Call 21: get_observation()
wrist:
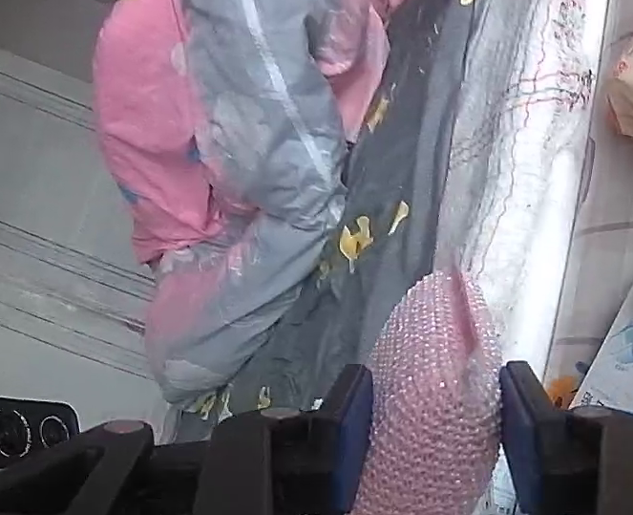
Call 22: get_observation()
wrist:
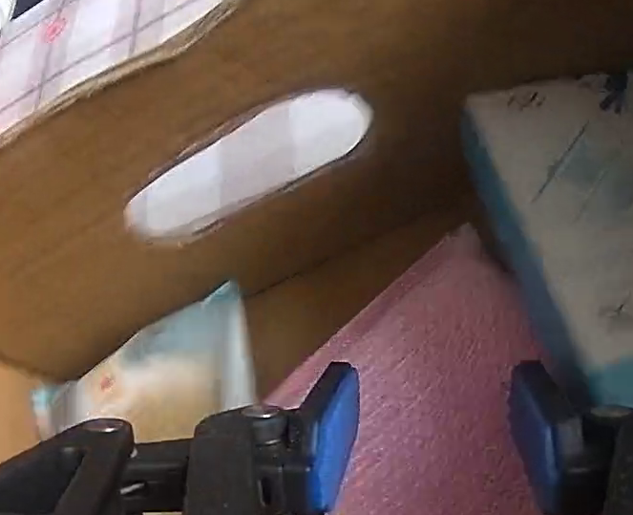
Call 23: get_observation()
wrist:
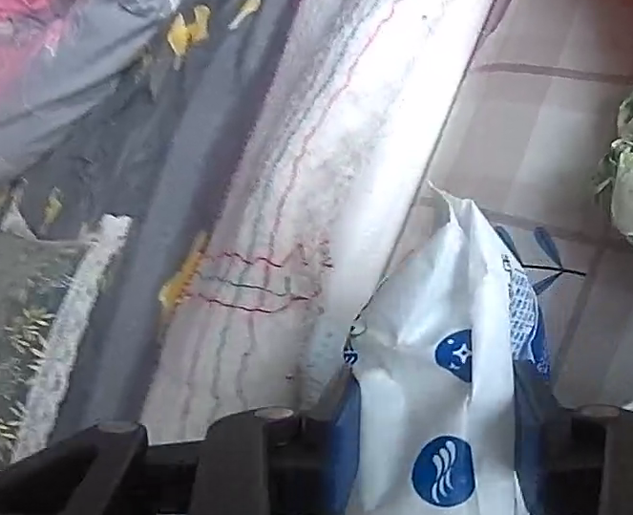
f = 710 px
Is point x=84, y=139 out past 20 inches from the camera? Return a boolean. True
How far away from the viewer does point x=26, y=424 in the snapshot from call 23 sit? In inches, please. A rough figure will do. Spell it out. Twenty-one inches.
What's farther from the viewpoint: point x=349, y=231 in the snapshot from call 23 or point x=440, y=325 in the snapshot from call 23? Point x=349, y=231 in the snapshot from call 23.
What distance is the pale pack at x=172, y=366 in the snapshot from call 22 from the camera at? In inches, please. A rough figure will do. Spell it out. Nine inches.
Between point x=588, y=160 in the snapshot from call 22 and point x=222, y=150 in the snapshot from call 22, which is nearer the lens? Point x=588, y=160 in the snapshot from call 22.
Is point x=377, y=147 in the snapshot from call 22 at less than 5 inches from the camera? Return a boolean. False
